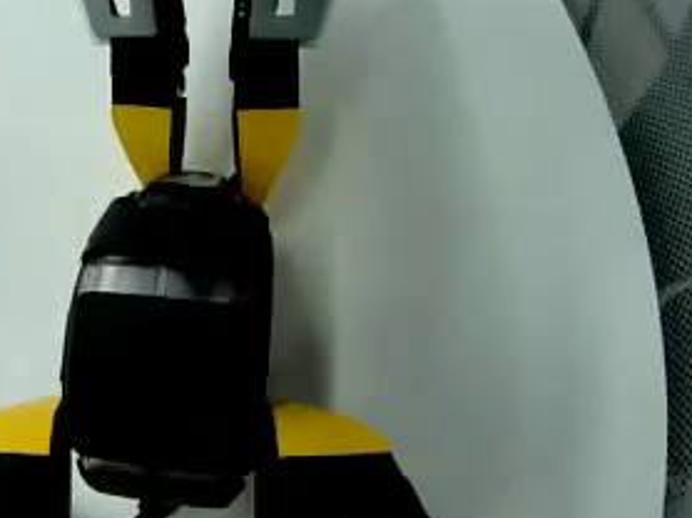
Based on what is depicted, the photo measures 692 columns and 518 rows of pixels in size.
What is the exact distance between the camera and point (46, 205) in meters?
0.188

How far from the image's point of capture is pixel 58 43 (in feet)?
0.718

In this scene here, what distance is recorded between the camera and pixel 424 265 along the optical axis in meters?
0.205

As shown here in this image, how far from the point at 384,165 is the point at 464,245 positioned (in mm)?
47

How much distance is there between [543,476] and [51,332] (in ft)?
0.637

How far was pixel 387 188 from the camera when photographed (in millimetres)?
216

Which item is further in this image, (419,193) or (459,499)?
(419,193)

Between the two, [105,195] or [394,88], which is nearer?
[105,195]

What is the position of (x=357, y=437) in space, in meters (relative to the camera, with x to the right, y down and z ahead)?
(0.004, 0.037, 0.107)

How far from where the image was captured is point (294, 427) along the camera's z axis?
0.108m

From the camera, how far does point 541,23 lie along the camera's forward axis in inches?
10.79

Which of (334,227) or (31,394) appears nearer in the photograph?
(31,394)

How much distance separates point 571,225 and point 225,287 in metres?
0.177

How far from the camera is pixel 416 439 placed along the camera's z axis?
7.12 inches

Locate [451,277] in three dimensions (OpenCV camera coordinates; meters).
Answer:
(0.042, 0.008, 0.206)

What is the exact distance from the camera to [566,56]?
266mm

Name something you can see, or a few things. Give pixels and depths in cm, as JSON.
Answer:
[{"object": "black tape measure", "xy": [168, 334], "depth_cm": 9.6}]

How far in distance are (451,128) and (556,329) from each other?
100 mm
